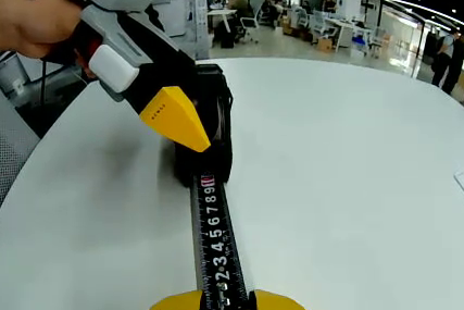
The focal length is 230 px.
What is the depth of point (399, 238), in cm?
14.6
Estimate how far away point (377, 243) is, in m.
0.145
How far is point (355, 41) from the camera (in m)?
3.491
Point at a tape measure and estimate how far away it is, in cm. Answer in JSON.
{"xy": [224, 290], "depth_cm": 11.0}
